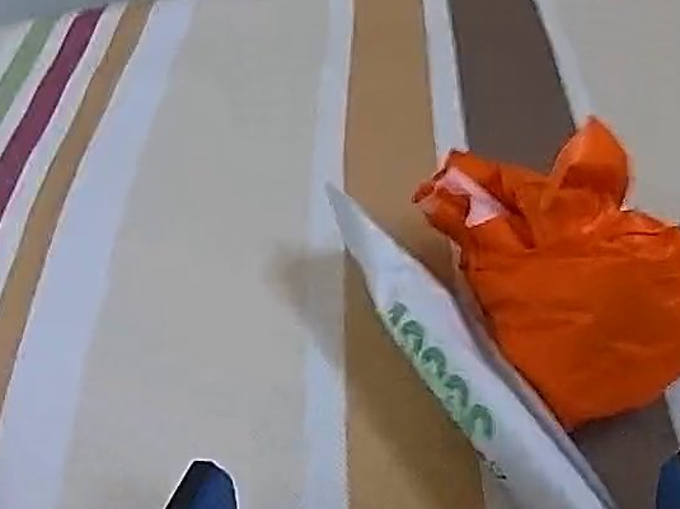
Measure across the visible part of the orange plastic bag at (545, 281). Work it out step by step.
Actual size: about 3.3 cm
Edges: (487, 324), (640, 213)
Size in the image = sqrt((640 - 487)^2 + (324 - 213)^2) = 189 px
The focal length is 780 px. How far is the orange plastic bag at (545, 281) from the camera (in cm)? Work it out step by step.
Distance = focal length * actual size / size in the image = 780 * 3.3 / 189 = 13.6 cm
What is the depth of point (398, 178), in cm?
19.2
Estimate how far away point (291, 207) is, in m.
0.186
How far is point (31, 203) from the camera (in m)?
0.192
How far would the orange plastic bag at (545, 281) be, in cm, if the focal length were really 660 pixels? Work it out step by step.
Distance = focal length * actual size / size in the image = 660 * 3.3 / 189 = 11.5 cm
